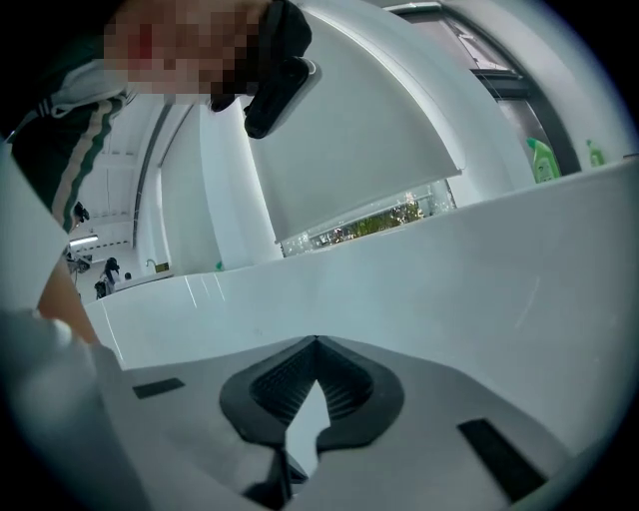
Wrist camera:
From this vantage point, how far off is the spot at pixel <194, 159>?
Options: 82.7cm | 44.2cm
Answer: 82.7cm
i need the depth for the spot at pixel <427, 132>
Options: 21.9cm | 13.1cm | 7.8cm | 36.7cm
Answer: 36.7cm
Could you estimate how far the spot at pixel <221, 172> is from the camera?
Options: 58.2cm | 92.8cm
Answer: 58.2cm
Give the 3D distance separating the spot at pixel <340, 149> and the spot at pixel <427, 132>.
Options: 57.5cm | 102.5cm | 32.3cm
Answer: 32.3cm
How far into the scene is the spot at pixel <348, 123>, counting from the camera?
Options: 84.9cm | 45.3cm
Answer: 45.3cm
Which would the camera see as farther away: the spot at pixel <340, 149> or the spot at pixel <191, 195>?
Options: the spot at pixel <340, 149> | the spot at pixel <191, 195>
Answer: the spot at pixel <191, 195>
How far from the spot at pixel <436, 153> is the spot at pixel <221, 172>?
Options: 332.6cm | 214.1cm | 137.9cm | 88.8cm
Answer: 88.8cm
Could you estimate how far the spot at pixel <436, 153> is from the camera?
Options: 38.0cm | 23.5cm | 61.5cm | 99.4cm
Answer: 38.0cm
